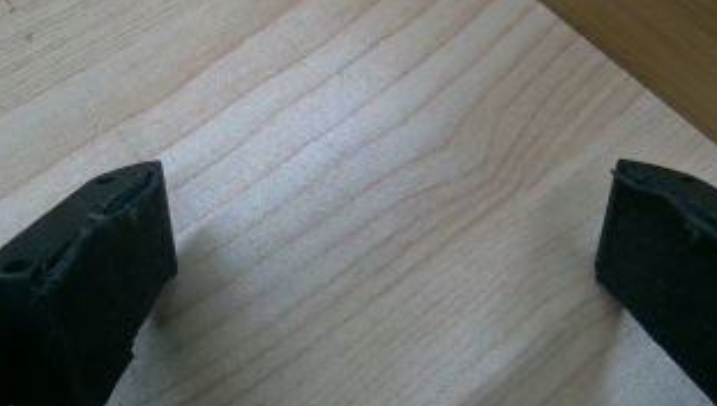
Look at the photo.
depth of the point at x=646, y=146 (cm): 11
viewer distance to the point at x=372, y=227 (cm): 10
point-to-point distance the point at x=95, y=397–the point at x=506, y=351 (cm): 7
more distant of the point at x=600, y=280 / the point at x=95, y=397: point at x=600, y=280
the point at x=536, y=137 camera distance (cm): 11
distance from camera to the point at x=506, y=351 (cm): 9
